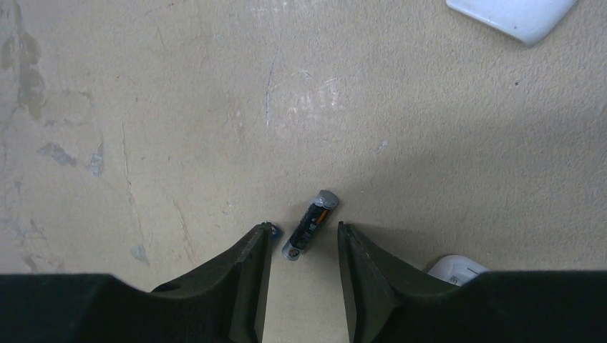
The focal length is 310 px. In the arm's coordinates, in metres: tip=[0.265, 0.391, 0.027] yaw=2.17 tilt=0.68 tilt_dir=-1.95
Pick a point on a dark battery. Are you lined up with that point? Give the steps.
Dark battery: at (325, 201)
Spot straight below the gripper: (310, 226)
Offset right in the picture ≈ 0.009 m
Offset up in the picture ≈ 0.015 m
Picture right, in the arm's axes = (cos(yaw), sin(yaw)) = (cos(2.17), sin(2.17)) = (-0.564, 0.826)
Picture up, in the arm's axes = (-sin(yaw), cos(yaw)) = (-0.826, -0.564)
Move = offset right × picture right + offset up × picture up = 0.009 × (-0.564, 0.826) + 0.015 × (-0.826, -0.564) = (-0.017, -0.001) m
Target = tip + move = (0.265, 0.391) + (-0.017, -0.001) = (0.248, 0.390) m
Distance to move = √((-0.017)² + (-0.001)²) = 0.017 m
Lined up (within 0.02 m)? 0.017 < 0.02, so yes
